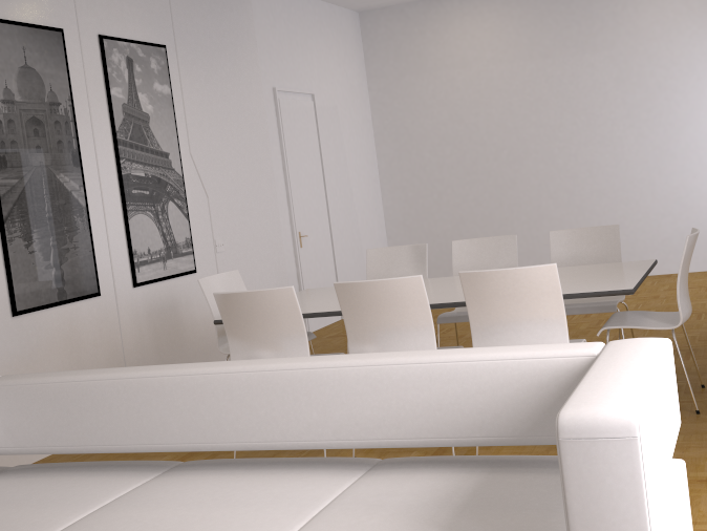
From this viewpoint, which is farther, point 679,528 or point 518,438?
point 518,438

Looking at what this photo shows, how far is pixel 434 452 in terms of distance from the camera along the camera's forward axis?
4.75 meters

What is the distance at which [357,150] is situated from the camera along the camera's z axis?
35.7ft

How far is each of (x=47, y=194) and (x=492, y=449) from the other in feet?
10.6

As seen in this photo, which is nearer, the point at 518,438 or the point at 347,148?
the point at 518,438

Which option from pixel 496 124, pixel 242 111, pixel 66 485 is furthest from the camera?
pixel 496 124

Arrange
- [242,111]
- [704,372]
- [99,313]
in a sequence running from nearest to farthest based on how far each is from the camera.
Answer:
1. [704,372]
2. [99,313]
3. [242,111]

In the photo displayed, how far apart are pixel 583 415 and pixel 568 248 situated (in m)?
4.37

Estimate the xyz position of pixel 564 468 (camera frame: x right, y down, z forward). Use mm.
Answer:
(449, 430, 1966)

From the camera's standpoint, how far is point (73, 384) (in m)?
3.30

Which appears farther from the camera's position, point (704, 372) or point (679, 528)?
point (704, 372)

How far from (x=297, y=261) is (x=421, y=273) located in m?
2.85

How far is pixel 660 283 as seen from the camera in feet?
31.2

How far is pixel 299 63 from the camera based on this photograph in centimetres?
970

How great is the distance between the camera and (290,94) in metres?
9.44

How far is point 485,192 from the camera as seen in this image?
35.7 ft

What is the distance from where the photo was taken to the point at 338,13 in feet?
35.1

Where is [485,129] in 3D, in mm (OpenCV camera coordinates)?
(1546, -1596, 10797)

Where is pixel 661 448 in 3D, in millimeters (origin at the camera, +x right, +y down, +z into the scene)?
(718, 427, 2144)

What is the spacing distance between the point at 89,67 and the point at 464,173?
550cm

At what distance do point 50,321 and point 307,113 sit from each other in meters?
4.47

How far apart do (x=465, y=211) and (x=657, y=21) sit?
10.0ft

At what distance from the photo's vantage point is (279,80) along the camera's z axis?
926cm
